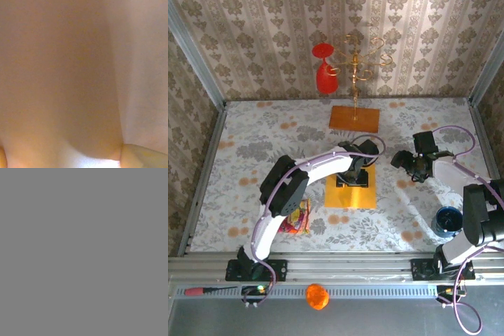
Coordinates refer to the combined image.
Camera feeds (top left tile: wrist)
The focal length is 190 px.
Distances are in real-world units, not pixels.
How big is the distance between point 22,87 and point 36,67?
1.1cm

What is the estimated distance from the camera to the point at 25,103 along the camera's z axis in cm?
8.0

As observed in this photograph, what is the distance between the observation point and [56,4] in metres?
0.069

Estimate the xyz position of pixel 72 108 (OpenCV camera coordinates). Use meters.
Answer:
(-0.005, 0.011, 0.084)

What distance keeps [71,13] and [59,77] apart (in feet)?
0.086

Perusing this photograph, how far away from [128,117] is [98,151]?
2.4 centimetres

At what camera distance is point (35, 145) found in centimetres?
8.8

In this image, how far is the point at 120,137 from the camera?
3.63 inches

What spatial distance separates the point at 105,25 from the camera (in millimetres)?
74

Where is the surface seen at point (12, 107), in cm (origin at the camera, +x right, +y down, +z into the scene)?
(-3.2, 1.0, 8.0)

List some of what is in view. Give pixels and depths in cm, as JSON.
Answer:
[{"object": "sheet", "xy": [48, 68], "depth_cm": 7.6}]

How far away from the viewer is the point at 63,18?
0.071 meters

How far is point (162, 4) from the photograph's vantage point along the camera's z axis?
75 millimetres

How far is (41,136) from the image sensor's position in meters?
0.086
